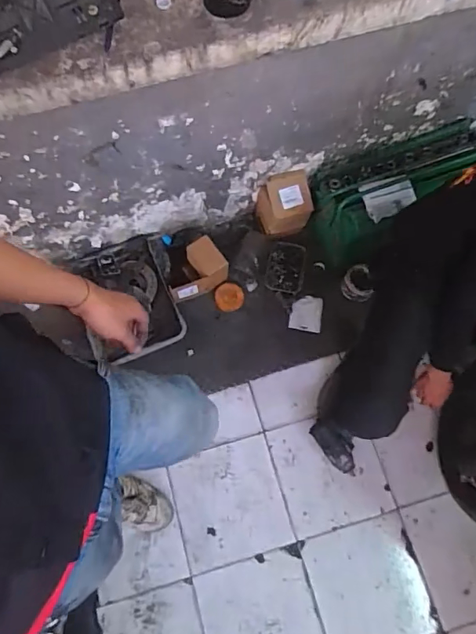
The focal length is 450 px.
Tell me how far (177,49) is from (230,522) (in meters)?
1.180

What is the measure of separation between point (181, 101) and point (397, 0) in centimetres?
47.6

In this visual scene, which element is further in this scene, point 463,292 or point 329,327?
point 329,327

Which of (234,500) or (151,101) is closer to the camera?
(151,101)

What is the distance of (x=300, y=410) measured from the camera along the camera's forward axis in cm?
138.8

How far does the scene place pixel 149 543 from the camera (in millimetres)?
1268

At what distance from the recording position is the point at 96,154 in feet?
3.463

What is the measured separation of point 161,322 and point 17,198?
54.6cm

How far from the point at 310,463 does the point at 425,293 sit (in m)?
0.595

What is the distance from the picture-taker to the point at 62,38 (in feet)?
2.536

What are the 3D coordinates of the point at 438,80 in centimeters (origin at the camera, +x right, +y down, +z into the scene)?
(54.6, -64.8, 121.5)

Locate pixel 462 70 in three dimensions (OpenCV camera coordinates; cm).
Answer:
(60.4, -67.0, 120.5)

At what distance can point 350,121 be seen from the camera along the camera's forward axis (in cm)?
124.9

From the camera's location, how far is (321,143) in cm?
132.6

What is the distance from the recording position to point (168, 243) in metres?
1.530

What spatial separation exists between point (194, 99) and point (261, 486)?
1.041 meters

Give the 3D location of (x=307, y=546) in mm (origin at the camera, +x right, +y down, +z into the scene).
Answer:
(188, 622, 1306)

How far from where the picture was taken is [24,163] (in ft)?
3.304

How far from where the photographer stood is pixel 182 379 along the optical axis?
80.8 cm

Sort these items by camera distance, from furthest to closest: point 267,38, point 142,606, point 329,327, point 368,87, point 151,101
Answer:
point 329,327
point 142,606
point 368,87
point 151,101
point 267,38

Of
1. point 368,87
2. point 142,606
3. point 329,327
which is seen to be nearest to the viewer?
point 368,87

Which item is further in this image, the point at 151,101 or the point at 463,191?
the point at 463,191

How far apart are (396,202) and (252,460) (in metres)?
0.859
